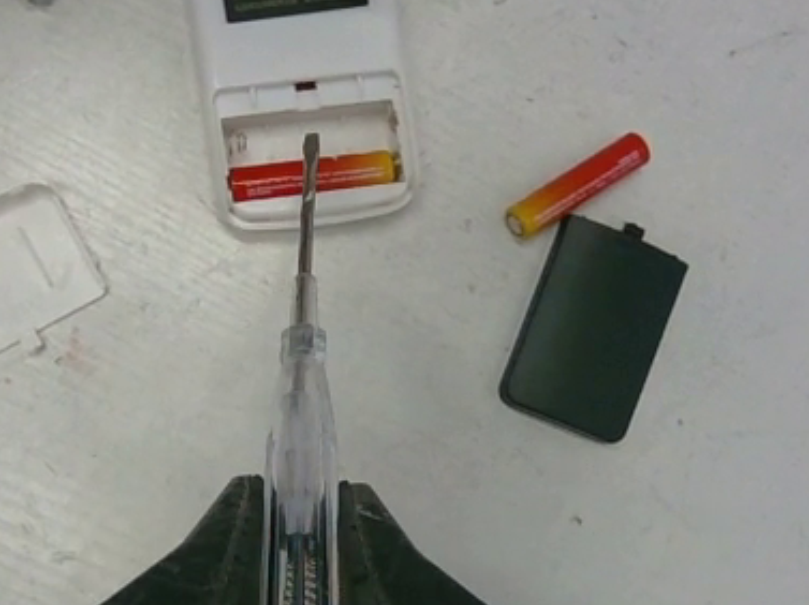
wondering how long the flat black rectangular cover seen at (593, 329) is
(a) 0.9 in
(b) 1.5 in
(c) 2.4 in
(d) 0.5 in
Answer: c
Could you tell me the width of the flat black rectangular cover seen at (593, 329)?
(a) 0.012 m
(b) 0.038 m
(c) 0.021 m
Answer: b
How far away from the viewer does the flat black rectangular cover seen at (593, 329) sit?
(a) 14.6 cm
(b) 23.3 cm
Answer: b
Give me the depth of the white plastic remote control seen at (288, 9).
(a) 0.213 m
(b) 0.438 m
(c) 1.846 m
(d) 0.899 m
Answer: a
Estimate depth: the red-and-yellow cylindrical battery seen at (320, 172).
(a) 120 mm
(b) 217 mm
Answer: b
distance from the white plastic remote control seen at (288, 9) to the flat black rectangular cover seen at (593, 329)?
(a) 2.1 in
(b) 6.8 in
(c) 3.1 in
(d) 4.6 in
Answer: d
